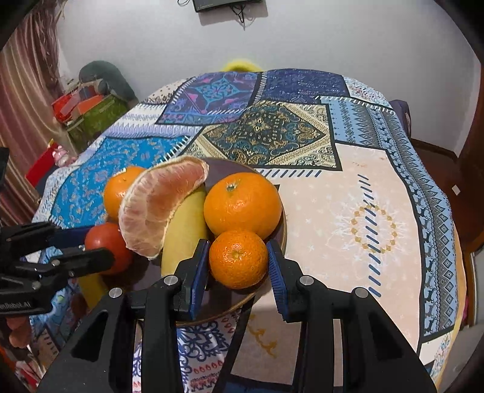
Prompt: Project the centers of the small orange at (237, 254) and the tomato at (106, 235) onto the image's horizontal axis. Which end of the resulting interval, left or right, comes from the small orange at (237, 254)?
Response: right

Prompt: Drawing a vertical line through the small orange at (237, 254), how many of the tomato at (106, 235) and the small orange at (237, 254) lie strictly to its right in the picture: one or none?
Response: none

